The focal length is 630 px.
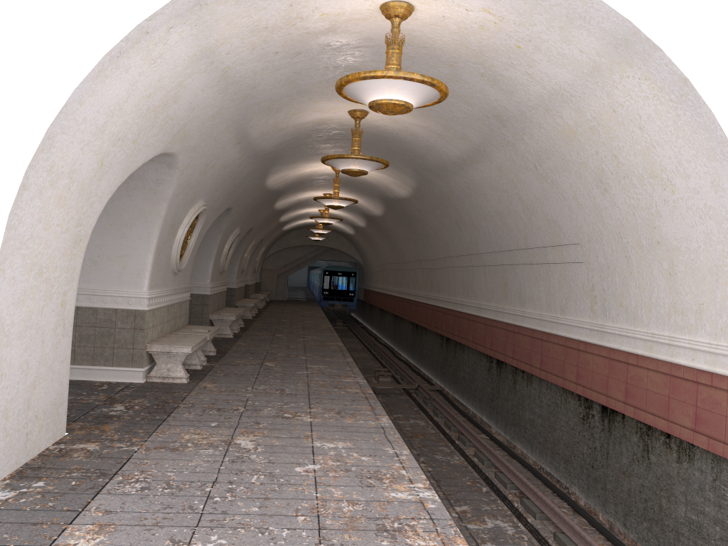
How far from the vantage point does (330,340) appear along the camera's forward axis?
1526 cm

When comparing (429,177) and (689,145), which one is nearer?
(689,145)

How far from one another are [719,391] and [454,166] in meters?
5.84

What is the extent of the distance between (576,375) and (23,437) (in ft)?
20.3

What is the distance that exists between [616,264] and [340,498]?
4.21 metres

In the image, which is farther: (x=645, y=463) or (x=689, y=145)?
(x=645, y=463)

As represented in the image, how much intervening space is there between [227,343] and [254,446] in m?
7.87

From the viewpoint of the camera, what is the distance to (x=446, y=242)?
14.2 m

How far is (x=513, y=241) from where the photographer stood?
32.8 ft

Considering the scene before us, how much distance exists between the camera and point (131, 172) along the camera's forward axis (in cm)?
617

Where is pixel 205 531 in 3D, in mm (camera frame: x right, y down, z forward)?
(-964, 1568, 3826)

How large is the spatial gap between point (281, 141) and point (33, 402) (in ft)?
20.9

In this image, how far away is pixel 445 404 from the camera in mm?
13466

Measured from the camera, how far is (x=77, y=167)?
493 cm

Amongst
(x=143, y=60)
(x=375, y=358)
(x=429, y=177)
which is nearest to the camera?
(x=143, y=60)

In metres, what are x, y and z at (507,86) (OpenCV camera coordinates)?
(1.51, -1.97, 6.66)

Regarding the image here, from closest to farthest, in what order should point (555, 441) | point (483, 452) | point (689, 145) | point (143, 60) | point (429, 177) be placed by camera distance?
point (143, 60) < point (689, 145) < point (555, 441) < point (483, 452) < point (429, 177)

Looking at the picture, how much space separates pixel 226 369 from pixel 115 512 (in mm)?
5991

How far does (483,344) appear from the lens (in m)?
12.0

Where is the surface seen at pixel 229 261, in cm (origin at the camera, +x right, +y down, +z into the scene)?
(-354, -31, 1656)

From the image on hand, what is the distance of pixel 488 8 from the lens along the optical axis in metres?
5.33

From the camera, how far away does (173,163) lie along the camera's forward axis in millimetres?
7481

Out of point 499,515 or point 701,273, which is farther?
point 499,515
